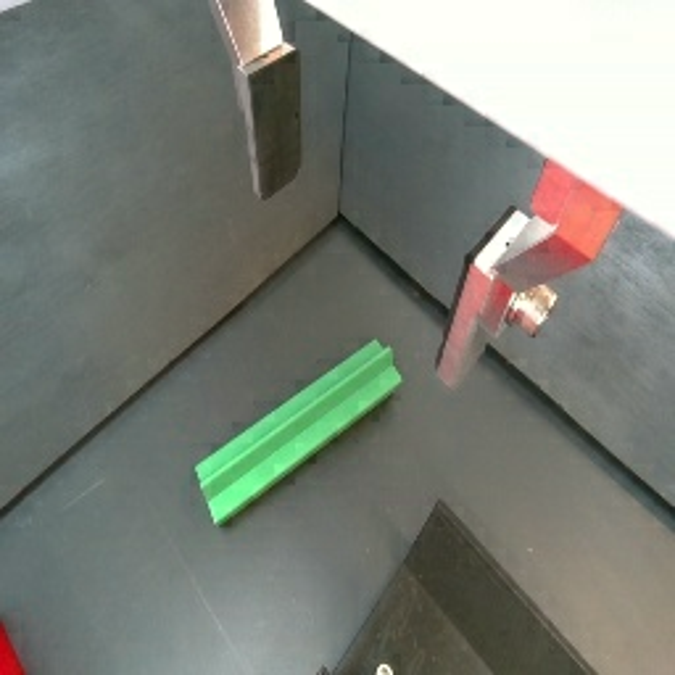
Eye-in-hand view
<question>For this image, determine the depth of the surface at (164, 349). [m] Digits only.</question>
<answer>0.329</answer>
<question>i need the depth for the surface at (27, 544)
[m] Digits only.</question>
<answer>0.275</answer>
<question>Determine the distance from the surface at (27, 544) to the surface at (325, 328). [m] Digits only.</question>
<answer>0.243</answer>
<question>The surface at (475, 404): more than 0.8 m from the lens or not?</question>
<answer>nope</answer>
